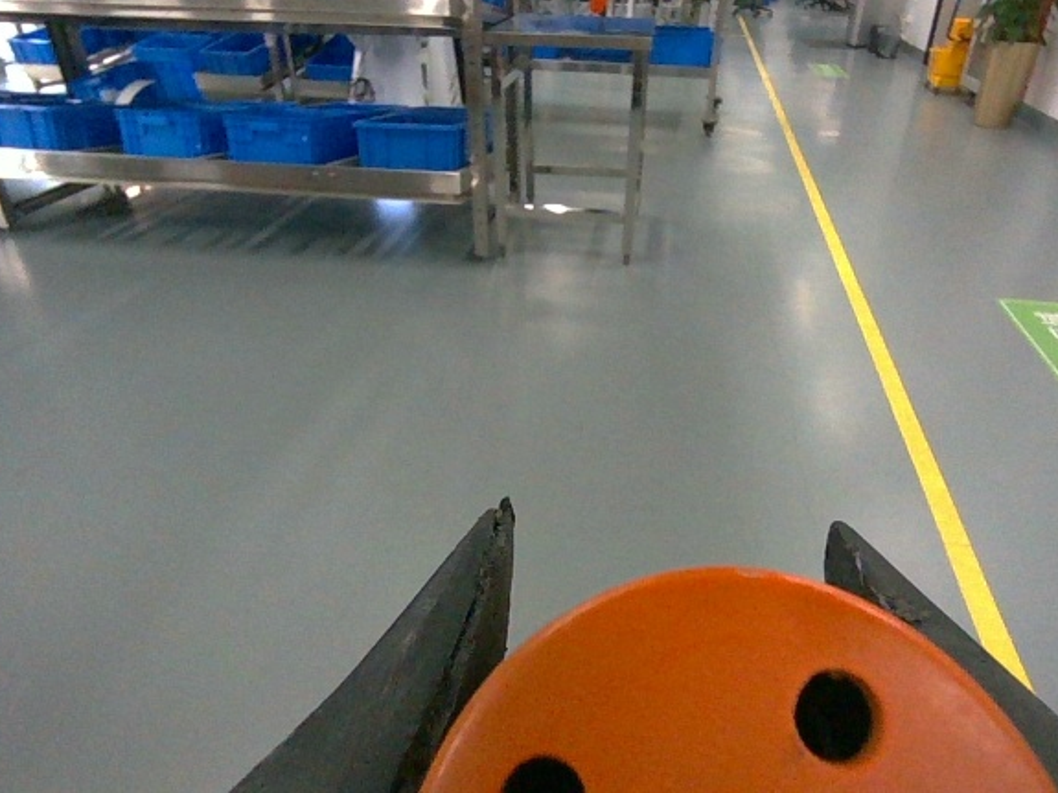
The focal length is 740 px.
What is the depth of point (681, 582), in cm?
6.6
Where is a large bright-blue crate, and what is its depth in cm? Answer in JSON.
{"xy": [420, 144], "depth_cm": 241.3}
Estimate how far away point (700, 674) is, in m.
0.06
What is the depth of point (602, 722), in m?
0.06
